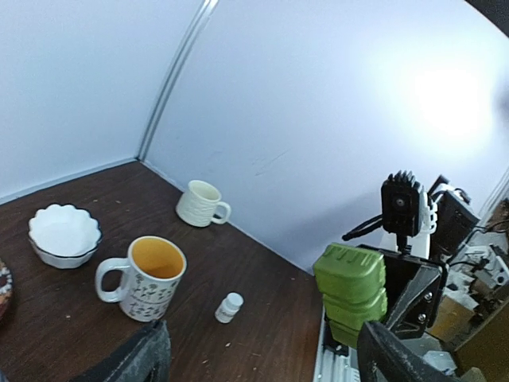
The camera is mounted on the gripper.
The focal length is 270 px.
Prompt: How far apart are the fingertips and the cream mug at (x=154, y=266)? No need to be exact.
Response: ~0.37 meters.

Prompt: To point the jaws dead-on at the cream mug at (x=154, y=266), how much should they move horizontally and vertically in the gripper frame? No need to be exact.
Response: Left by 0.18 meters; down by 0.18 meters.

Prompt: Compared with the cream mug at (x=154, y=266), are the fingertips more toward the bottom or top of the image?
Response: Bottom.

